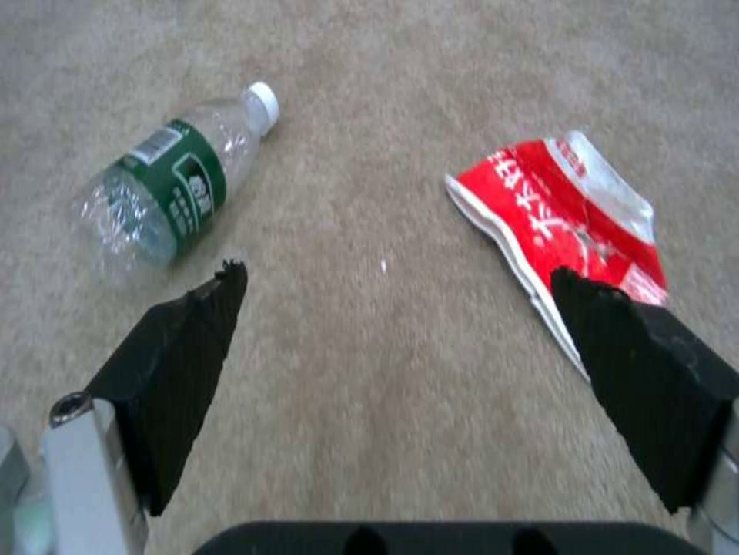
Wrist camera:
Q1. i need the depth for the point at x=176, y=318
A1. 8.8cm

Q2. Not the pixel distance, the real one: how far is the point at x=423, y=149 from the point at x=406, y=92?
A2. 6.9cm

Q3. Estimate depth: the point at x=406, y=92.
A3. 40.1cm

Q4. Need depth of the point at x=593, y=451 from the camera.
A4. 23.6cm

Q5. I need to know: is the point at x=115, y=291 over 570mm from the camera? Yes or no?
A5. No

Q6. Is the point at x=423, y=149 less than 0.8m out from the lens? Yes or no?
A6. Yes

